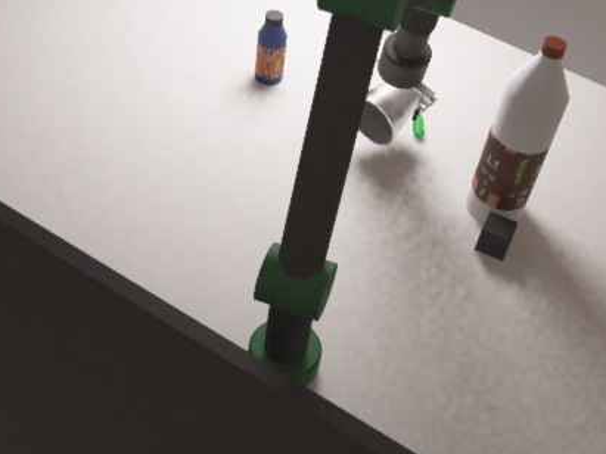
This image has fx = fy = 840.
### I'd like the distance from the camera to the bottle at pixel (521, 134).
about 111.2 cm

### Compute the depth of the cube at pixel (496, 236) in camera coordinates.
about 117.7 cm

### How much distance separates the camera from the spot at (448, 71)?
about 150.1 cm

